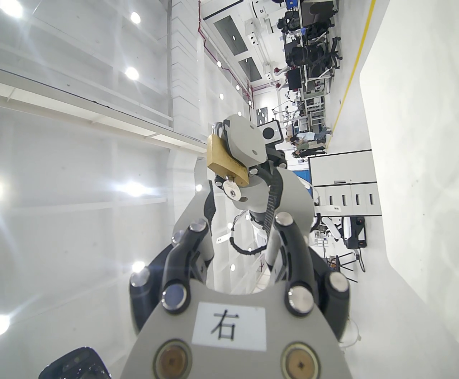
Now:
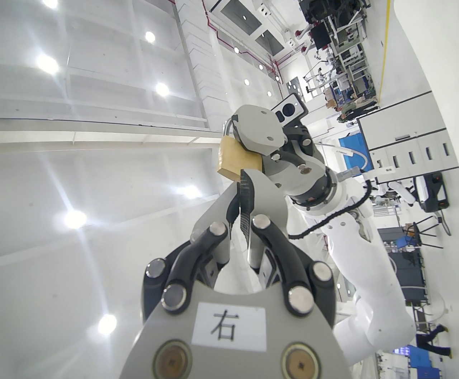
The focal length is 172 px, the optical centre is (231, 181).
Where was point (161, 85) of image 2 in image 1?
[132, 69]
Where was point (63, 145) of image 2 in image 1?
out of view
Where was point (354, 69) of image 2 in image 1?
[313, 116]
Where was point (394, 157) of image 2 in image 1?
[330, 196]
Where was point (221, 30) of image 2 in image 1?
[209, 40]
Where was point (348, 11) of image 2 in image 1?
[321, 66]
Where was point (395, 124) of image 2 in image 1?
[336, 170]
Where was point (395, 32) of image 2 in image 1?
[351, 95]
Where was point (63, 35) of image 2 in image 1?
out of view
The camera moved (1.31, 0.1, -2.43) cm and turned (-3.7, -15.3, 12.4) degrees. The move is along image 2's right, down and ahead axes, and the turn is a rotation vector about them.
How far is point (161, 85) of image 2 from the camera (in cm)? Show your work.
In image 1: (132, 69)
Lens distortion: too large to triangulate
Depth ≈ 437.4 cm
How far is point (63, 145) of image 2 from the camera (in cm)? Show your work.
In image 1: out of view, so can't triangulate
Depth ≈ 309.5 cm
